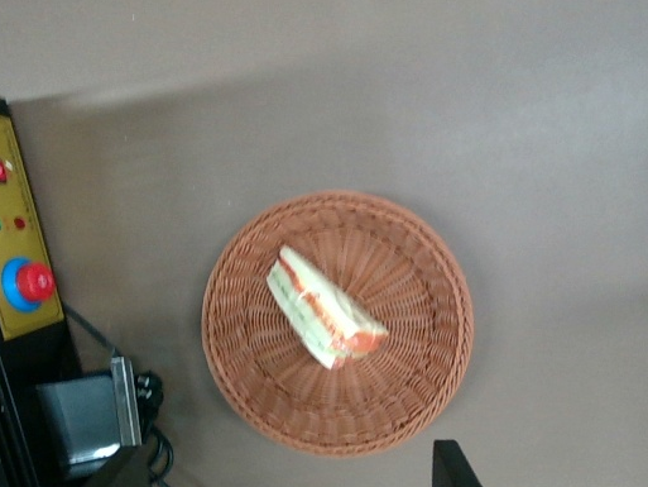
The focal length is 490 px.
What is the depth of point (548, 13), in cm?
52.6
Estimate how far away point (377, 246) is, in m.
0.554
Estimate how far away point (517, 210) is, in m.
0.558
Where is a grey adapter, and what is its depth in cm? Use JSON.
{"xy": [77, 420], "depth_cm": 54.0}
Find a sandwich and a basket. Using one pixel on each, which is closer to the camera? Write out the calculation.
Sandwich: pixel (324, 310), depth ≈ 47.2 cm
Basket: pixel (248, 376), depth ≈ 56.3 cm
Depths: 47.2 < 56.3
Answer: sandwich
